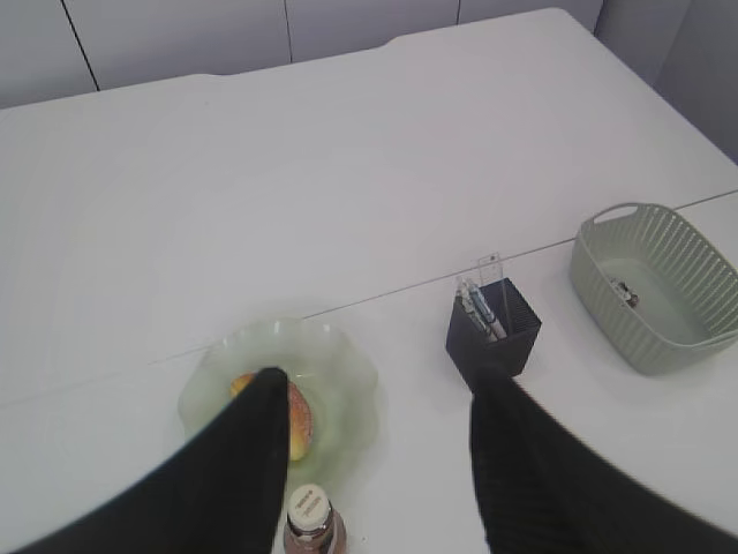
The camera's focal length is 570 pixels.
The surface at (533, 122) farther than the surface at (226, 335) by? No need to be exact. Answer in a sentence.

The range offset of the surface at (533, 122) beyond the surface at (226, 335) is 29 cm.

farther from camera: the surface at (301, 473) than the surface at (476, 170)? (yes/no)

no

Is the surface at (106, 92) less than 80 cm away from where the picture was taken? (yes/no)

no

ok so the surface at (168, 51) and the surface at (618, 366), which one is further away from the camera in this shot
Answer in a sentence.

Of the two, the surface at (168, 51) and the surface at (618, 366), the farther is the surface at (168, 51).

